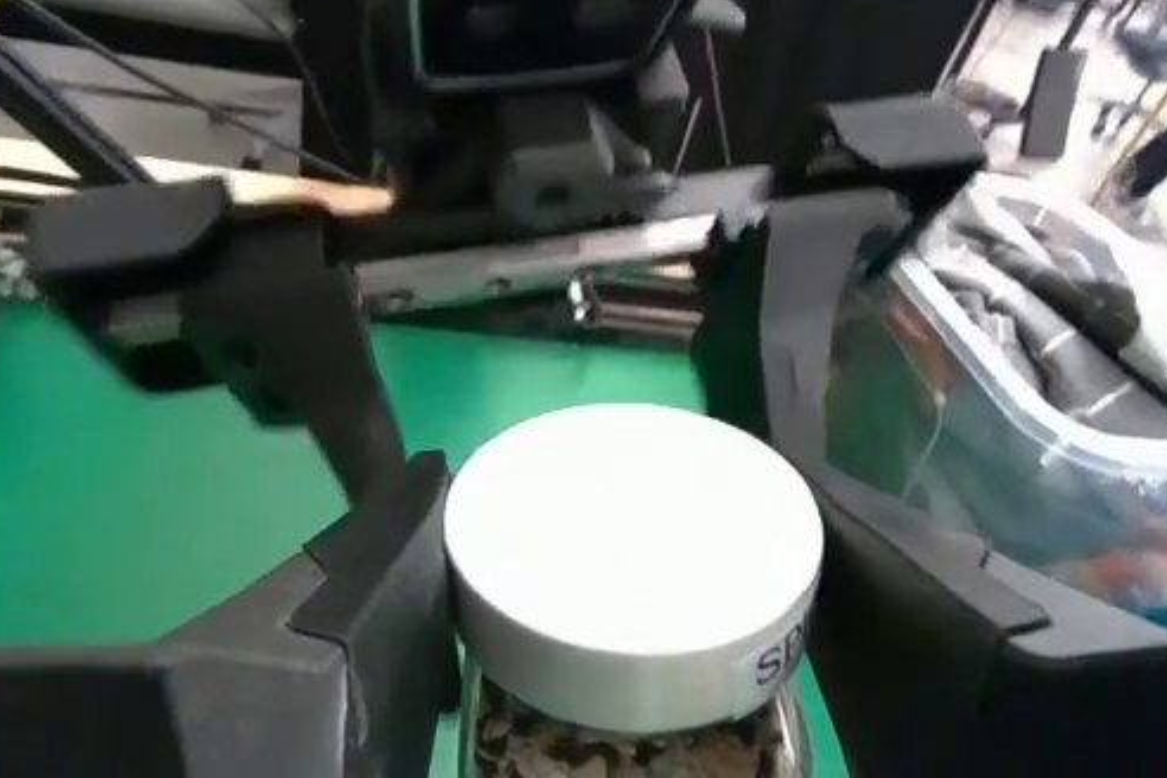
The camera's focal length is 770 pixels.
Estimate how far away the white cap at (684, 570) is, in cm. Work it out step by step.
Real size ~ 3.8 cm
Edge pixels: (454, 570), (817, 570)
Size in pixels = 817 - 454 = 363 px
Depth = focal length * real size / size in pixels = 770 * 3.8 / 363 = 8.1 cm
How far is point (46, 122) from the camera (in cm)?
39.0
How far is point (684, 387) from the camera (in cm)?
50.2
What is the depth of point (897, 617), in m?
0.074
